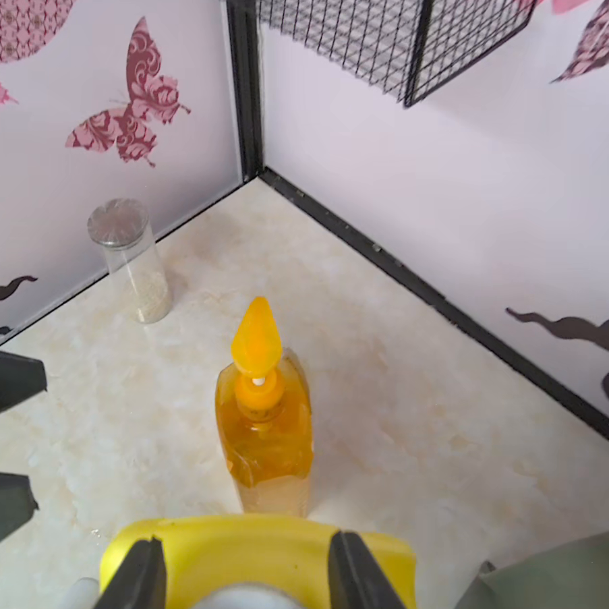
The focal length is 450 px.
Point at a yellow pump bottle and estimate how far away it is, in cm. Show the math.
Location: (262, 392)
Endpoints: (215, 411), (310, 404)
Apparent span = sqrt((310 - 215)^2 + (411 - 404)^2) = 95 px
Real span ≈ 7.0 cm
Depth = focal length * real span / apparent span = 450 * 7.0 / 95 = 33.2 cm
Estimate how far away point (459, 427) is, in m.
0.506
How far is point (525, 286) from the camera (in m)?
0.528
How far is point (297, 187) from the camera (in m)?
0.753
